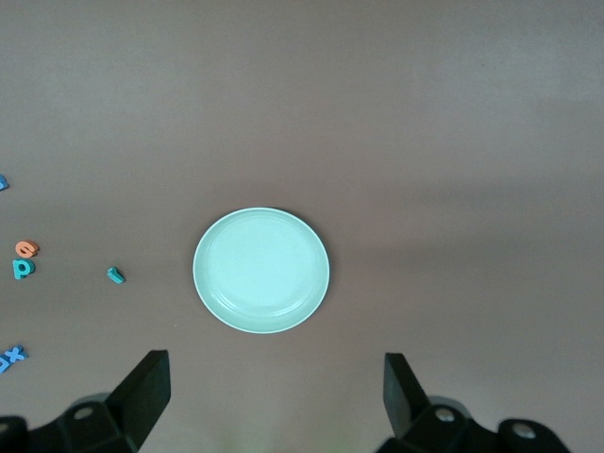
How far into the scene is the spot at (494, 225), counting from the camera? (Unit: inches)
21.3
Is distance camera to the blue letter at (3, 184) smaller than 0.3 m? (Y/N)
N
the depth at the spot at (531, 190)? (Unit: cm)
52.8
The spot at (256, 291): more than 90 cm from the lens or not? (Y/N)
N
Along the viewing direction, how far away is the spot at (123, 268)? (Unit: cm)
55.5
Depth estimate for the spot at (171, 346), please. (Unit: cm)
59.4
